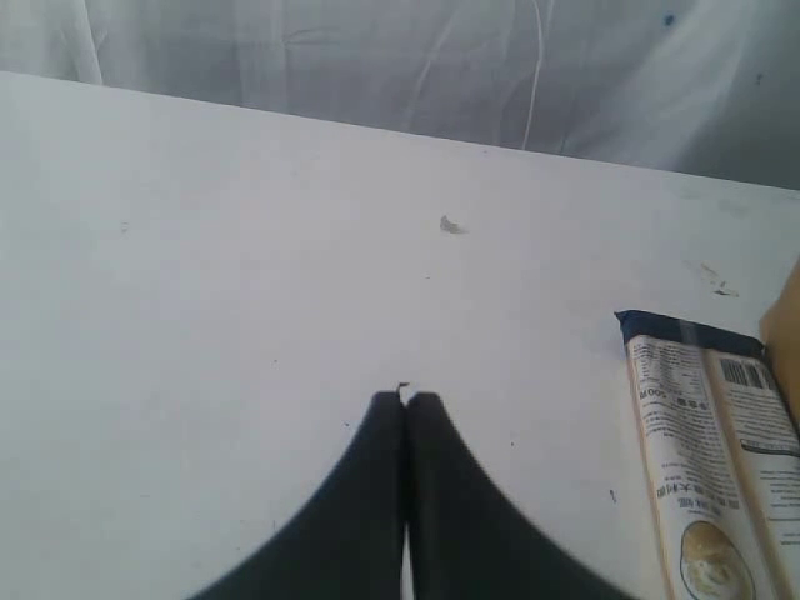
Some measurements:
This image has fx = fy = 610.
The lateral offset of the pasta packet at (713, 464) from the gripper fingertips is 6.3 inches to the right.
The pasta packet at (713, 464) sits 12.6 inches from the camera.
In the gripper's frame, the pasta packet at (713, 464)'s up/down displacement from the approach line is 5.2 inches down.
